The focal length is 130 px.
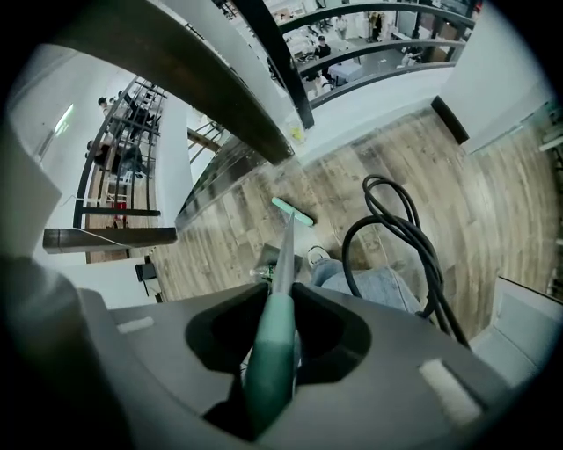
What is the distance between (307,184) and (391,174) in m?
0.471

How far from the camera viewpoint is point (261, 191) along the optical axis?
862 mm

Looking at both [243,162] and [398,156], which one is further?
[243,162]

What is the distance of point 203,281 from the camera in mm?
1114

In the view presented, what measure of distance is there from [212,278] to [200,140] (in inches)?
111.72

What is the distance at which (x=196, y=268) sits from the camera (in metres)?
1.153

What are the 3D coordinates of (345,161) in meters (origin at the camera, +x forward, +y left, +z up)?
(0.668, -0.352, 0.332)

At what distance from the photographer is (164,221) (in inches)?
48.80

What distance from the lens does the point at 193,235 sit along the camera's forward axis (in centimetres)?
116.3

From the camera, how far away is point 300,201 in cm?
76.5

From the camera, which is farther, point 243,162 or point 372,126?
point 243,162

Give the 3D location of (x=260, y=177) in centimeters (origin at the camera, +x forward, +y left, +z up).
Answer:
(86.5, 14.3, 28.8)

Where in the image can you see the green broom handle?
[268,352]

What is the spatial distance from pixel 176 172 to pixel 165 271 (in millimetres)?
1438

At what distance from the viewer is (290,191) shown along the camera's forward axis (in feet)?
2.583

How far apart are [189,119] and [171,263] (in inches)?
139.45

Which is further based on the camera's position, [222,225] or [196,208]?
[196,208]

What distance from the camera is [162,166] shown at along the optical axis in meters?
1.405
